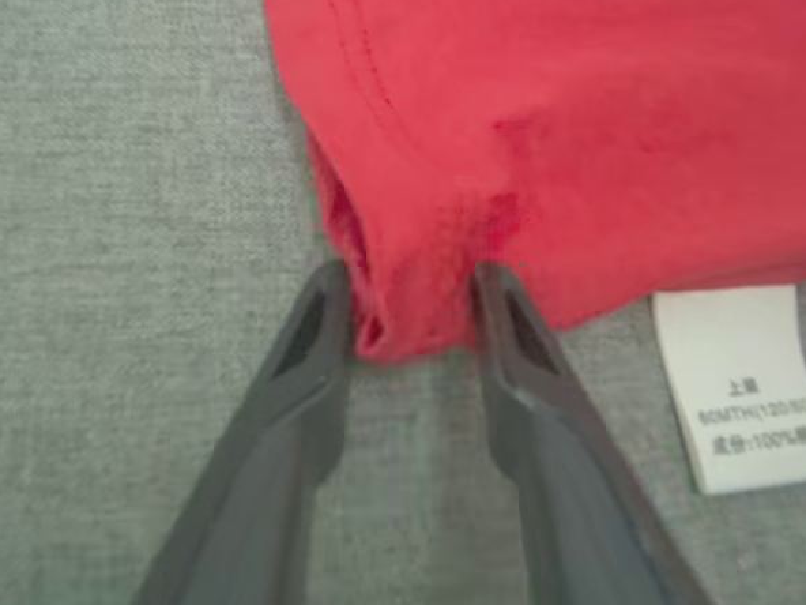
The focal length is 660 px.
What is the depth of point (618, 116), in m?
0.125
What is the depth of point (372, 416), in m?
0.097
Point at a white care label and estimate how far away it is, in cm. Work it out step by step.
Position in the image: (760, 443)
Edges: (720, 290), (769, 487)
Size in the image = √((769 - 720)² + (487 - 290)²) = 203 px
Physical size ≈ 3.3 cm
Distance from the camera = focal length × physical size / size in the image = 660 × 3.3 / 203 = 10.7 cm
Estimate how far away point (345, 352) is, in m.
0.089
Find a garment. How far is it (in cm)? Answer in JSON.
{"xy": [748, 14], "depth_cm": 14.8}
